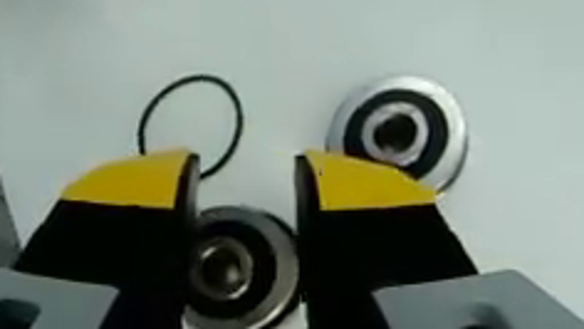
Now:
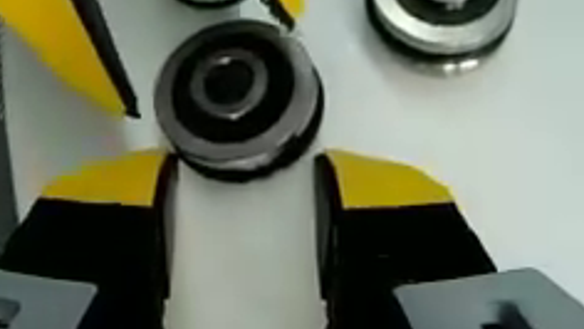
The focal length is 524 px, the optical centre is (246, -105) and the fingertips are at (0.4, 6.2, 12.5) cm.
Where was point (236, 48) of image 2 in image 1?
[220, 236]
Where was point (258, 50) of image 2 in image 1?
[238, 236]
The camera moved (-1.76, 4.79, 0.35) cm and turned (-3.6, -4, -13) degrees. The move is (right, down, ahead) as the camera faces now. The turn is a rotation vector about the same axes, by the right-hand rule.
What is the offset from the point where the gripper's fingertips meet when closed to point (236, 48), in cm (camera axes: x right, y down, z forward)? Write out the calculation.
Match in image 1: (220, 236)
Lens distortion: too large to triangulate
Estimated depth ≈ 13.2 cm
Right of the camera ≈ -0.3 cm
Down from the camera ≈ 4.0 cm
Offset = (right, down, depth) - fingertips = (-0.3, 4.0, 13.2) - (0.4, 6.2, 12.5) = (-0.7, -2.2, 0.7) cm
Would closing now pinch that exact spot? no
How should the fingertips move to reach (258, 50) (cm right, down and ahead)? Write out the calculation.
Match in image 1: (238, 236)
Lens distortion: too large to triangulate
Estimated depth ≈ 13.1 cm
Right of the camera = (x - centre x) * depth / focal length = (258 - 246) * 13.1 / 524 = 0.3 cm
Down from the camera = (y - centre y) * depth / focal length = (50 - (-105)) * 13.1 / 524 = 3.9 cm
Offset = (right, down, depth) - fingertips = (0.3, 3.9, 13.1) - (0.4, 6.2, 12.5) = (-0.1, -2.3, 0.6) cm
Would closing now pinch that exact spot? no
